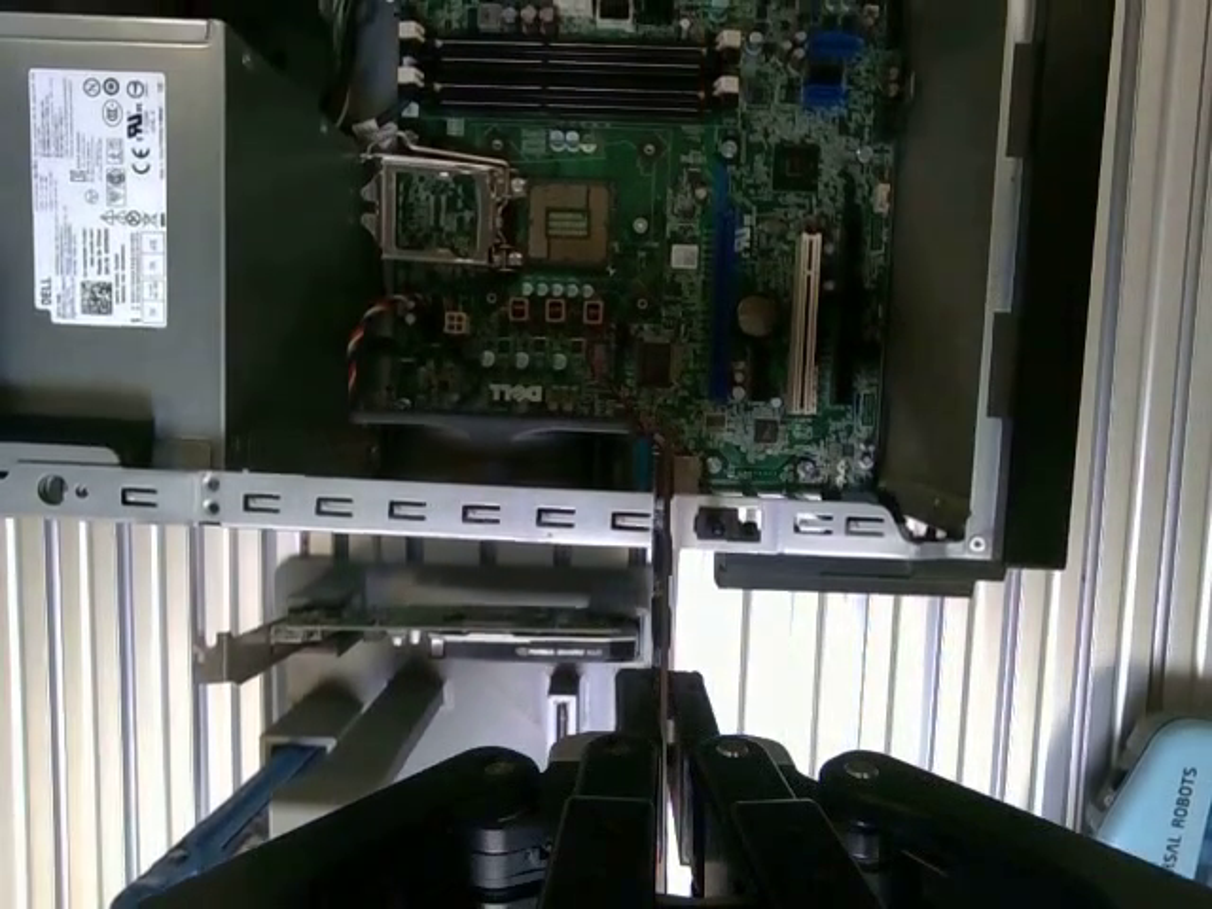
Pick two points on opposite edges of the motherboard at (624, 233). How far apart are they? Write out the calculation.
Real size ≈ 24.6 cm
Edges: (377, 216), (889, 252)
Size in the image = √((889 − 377)² + (252 − 216)²) = 513 px
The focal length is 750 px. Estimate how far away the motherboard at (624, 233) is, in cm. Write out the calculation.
Distance from the camera = focal length × real size ÷ size in the image = 750 × 24.6 ÷ 513 = 36.0 cm
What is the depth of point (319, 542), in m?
0.39
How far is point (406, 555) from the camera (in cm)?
39.4
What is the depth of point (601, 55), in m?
0.35
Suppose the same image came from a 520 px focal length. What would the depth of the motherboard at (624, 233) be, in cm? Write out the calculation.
Distance from the camera = focal length × real size ÷ size in the image = 520 × 24.6 ÷ 513 = 24.9 cm
